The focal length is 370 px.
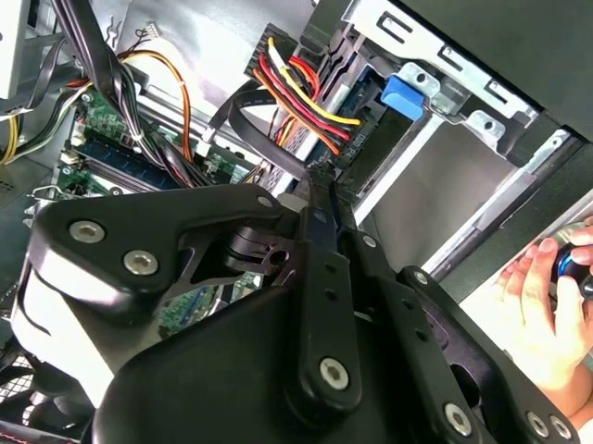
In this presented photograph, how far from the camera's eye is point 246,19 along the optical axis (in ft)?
0.881

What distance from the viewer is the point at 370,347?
8.4 centimetres

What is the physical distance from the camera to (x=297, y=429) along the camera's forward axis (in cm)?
5.9

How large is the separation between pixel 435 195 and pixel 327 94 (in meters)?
0.096

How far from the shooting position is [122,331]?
0.069 m

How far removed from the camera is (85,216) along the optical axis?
0.249 feet

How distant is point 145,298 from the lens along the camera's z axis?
68mm

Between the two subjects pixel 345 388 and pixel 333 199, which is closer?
pixel 345 388

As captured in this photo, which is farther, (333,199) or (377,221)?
(377,221)

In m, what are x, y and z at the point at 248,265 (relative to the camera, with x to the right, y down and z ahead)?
(-0.014, 0.014, 0.112)

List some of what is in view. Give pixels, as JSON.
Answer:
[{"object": "flat black wire", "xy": [255, 133]}]

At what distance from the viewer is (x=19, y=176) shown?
0.304m

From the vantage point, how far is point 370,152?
0.529ft

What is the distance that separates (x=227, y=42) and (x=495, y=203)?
0.222 m

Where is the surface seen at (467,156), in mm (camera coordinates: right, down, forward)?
(102, -38, 216)

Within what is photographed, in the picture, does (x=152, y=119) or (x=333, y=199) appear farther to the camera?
(x=152, y=119)

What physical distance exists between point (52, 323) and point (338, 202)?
97 millimetres

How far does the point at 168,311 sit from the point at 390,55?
363 mm
